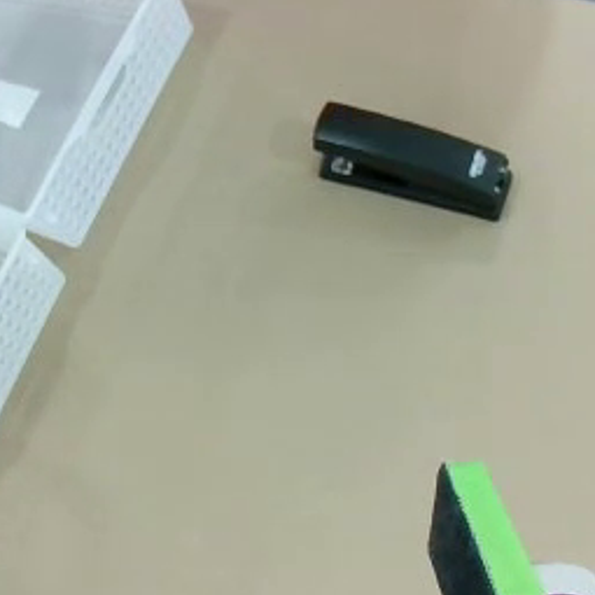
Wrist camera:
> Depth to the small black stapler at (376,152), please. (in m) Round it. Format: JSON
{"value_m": 0.47}
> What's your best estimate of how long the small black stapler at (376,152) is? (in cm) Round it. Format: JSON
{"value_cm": 12}
